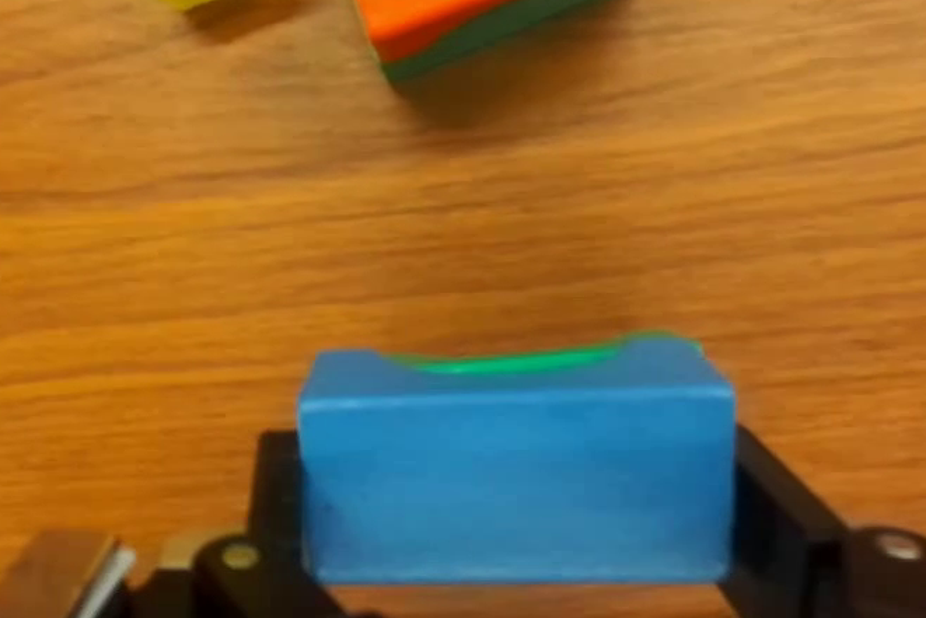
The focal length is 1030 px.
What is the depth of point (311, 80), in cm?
24.1
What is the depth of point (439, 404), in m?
0.15
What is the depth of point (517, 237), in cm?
24.0
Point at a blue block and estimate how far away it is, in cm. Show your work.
Location: (540, 471)
Opposite edges: (303, 461), (733, 459)
Apparent size = √((733 - 303)² + (461 - 459)²) = 430 px
Actual size ≈ 6.1 cm
Distance from the camera = focal length · actual size / apparent size = 1030 · 6.1 / 430 = 14.6 cm
